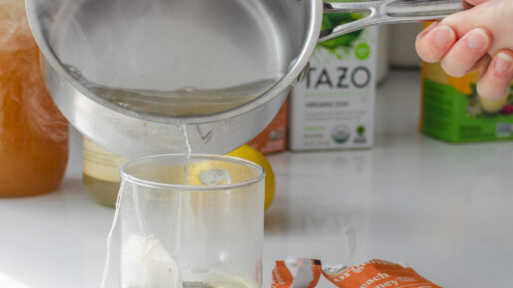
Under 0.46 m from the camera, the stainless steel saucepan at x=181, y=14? No.
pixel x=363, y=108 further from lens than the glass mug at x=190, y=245 Yes.
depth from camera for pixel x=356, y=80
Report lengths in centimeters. 131.2 cm.
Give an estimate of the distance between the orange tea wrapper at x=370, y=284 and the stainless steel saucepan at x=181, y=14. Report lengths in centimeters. 20.5 cm.
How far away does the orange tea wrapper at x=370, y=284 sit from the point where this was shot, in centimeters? 93.8 cm.
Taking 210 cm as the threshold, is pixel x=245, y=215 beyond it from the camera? No.
